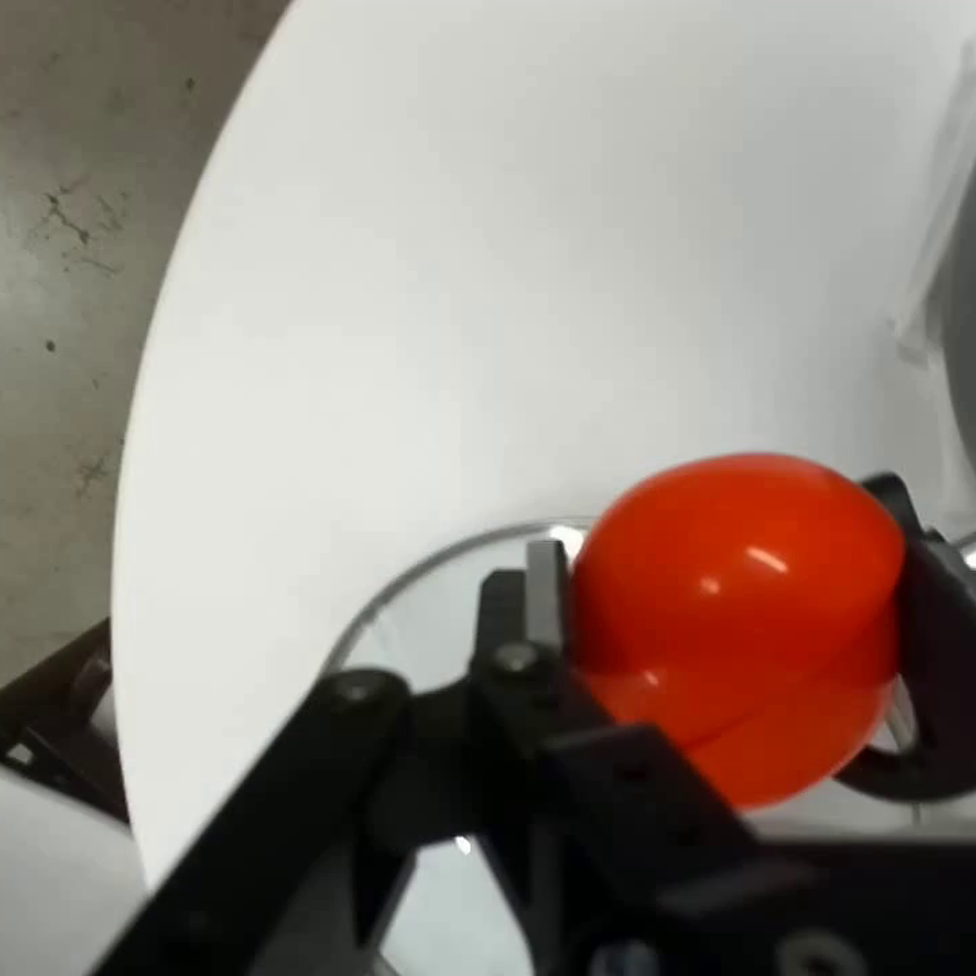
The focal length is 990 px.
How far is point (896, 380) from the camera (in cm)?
34.0
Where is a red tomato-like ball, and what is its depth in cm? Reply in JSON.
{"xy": [738, 610], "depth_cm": 14.8}
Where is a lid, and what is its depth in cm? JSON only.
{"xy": [418, 610], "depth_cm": 39.6}
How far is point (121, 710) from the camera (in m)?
0.43
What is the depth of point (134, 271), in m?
1.19
